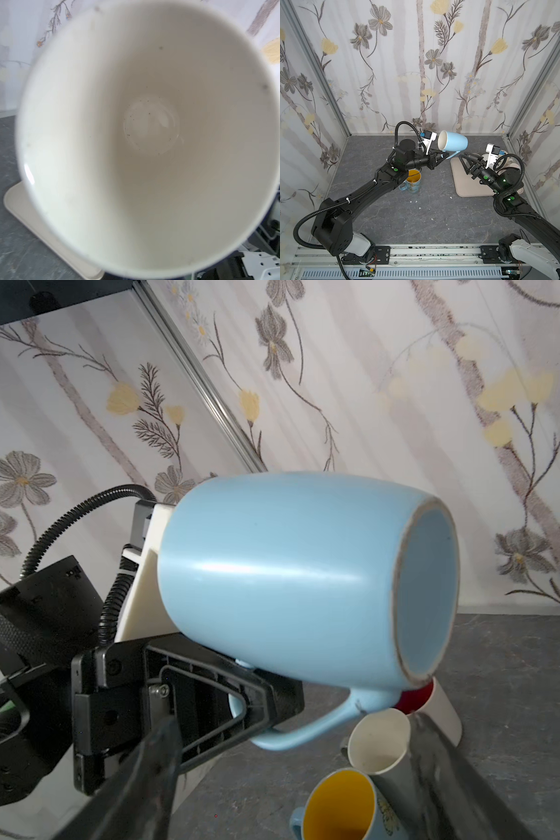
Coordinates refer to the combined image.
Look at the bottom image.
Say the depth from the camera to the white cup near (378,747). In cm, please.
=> 41.2
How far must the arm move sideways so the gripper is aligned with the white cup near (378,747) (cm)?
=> right by 10.7
